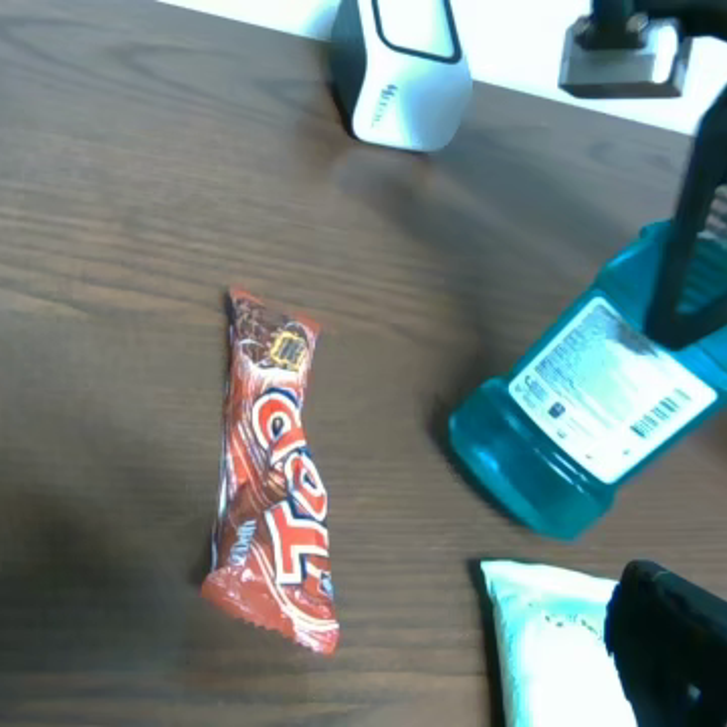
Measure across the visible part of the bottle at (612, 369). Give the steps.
True size ≈ 6.4 cm
Edge pixels: (561, 316), (677, 438)
Apparent size = √((677 - 561)² + (438 - 316)²) = 168 px
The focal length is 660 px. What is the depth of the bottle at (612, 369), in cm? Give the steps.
Depth = focal length · true size / apparent size = 660 · 6.4 / 168 = 25.1 cm
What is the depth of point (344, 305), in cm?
37.8
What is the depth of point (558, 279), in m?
0.466
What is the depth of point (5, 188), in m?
0.349
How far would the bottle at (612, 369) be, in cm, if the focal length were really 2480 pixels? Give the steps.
Depth = focal length · true size / apparent size = 2480 · 6.4 / 168 = 94.5 cm
